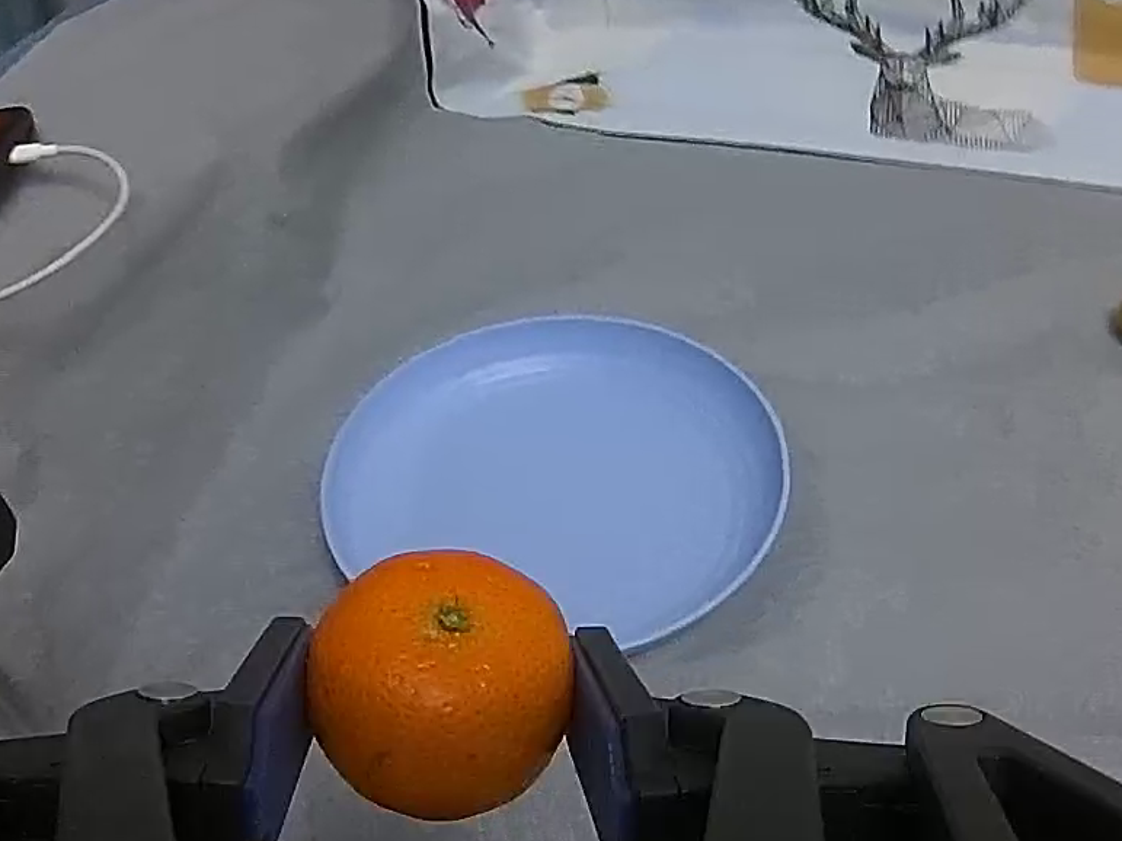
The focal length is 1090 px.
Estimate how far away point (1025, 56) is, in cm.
64.4
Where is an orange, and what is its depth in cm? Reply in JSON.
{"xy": [440, 680], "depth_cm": 12.0}
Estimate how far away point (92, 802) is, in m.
0.076
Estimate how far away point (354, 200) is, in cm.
61.4
